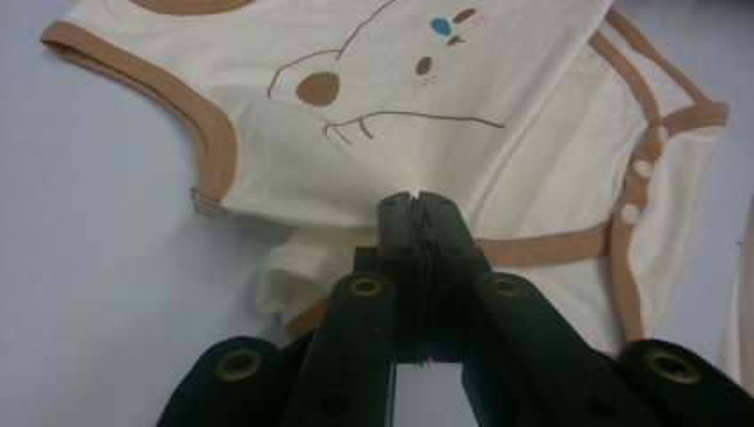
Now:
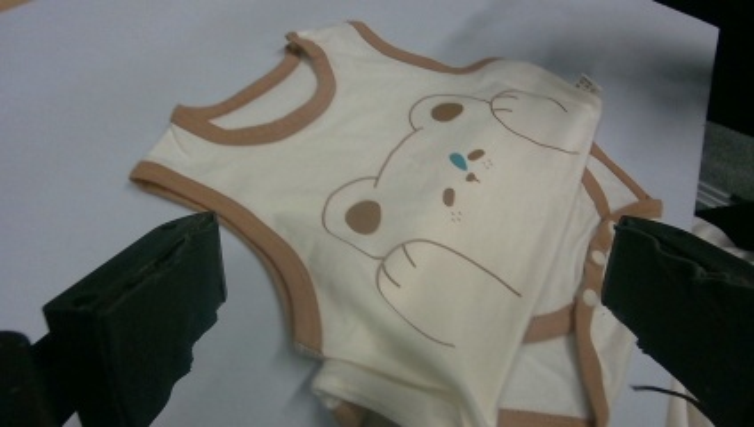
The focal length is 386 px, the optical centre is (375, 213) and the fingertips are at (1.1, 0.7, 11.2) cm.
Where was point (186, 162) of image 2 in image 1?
[114, 29]
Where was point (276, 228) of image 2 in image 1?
[211, 99]
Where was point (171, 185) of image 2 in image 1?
[90, 51]
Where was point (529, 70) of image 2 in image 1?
out of view
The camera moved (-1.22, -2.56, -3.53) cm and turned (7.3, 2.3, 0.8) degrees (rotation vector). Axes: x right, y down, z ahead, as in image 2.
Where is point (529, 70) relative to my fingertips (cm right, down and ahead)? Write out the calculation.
Same point in image 1: out of view, so can't triangulate
Depth by eye ≈ 30.6 cm
Right of the camera = (x − centre x) × depth / focal length = (529 − 375) × 30.6 / 386 = 12.2 cm
Down from the camera = (y − centre y) × depth / focal length = (70 − 213) × 30.6 / 386 = -11.3 cm
Offset = (right, down, depth) − fingertips = (12.2, -11.3, 30.6) − (1.1, 0.7, 11.2) = (11.1, -12.0, 19.4) cm
Is that point where the fingertips would close? no
